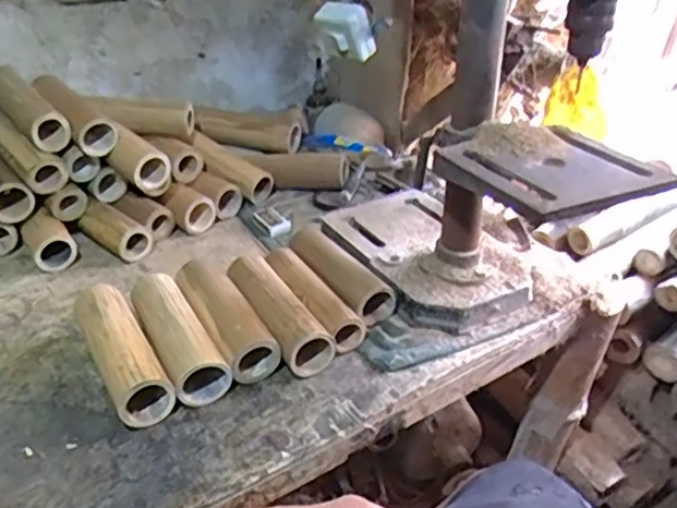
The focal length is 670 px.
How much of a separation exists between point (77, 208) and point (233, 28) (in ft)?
1.394

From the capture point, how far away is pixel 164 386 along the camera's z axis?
0.641 metres

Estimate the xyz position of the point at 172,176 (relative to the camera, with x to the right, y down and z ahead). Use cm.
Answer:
(-24.6, -11.6, 98.7)

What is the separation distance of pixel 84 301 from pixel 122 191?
0.266 metres

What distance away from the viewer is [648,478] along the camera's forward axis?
1087 millimetres

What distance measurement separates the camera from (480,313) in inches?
30.68

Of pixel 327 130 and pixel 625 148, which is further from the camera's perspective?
pixel 625 148

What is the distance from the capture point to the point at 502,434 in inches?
46.72

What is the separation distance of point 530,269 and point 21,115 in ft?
2.297

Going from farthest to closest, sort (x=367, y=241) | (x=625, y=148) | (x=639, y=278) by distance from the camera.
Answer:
(x=625, y=148), (x=639, y=278), (x=367, y=241)

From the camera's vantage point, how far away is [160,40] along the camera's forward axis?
1068 millimetres

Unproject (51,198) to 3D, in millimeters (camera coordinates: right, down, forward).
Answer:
(-385, -74, 885)

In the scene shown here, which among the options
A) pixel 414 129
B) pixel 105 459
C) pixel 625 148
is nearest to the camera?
pixel 105 459

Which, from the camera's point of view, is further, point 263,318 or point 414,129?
point 414,129

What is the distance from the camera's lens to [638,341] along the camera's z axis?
1033mm

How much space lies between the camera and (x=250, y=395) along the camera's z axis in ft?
2.289

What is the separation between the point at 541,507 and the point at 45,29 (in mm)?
895

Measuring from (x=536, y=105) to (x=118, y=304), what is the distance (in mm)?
623

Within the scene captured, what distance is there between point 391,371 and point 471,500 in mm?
156

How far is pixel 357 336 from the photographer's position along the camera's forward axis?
2.501 feet

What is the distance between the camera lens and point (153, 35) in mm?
1055

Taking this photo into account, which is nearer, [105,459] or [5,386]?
[105,459]

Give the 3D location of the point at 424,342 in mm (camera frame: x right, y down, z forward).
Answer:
(97, 100, 761)
